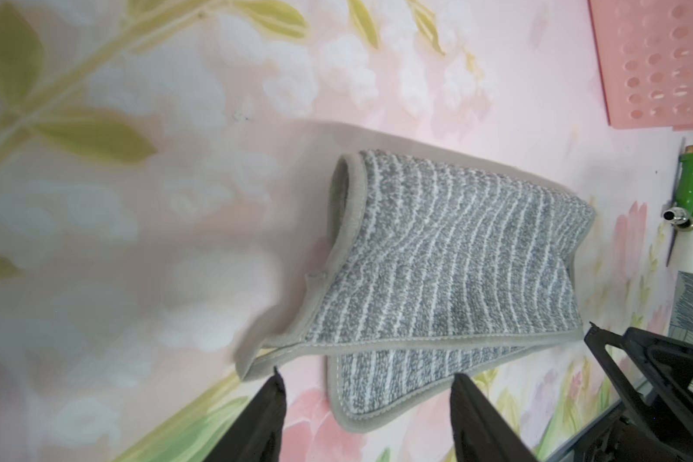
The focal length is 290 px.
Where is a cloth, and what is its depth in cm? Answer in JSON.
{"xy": [441, 292], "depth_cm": 16.7}
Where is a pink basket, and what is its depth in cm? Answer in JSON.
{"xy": [685, 28], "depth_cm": 21.8}
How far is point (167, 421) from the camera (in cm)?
11.9
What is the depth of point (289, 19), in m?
0.126
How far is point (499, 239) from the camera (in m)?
0.186
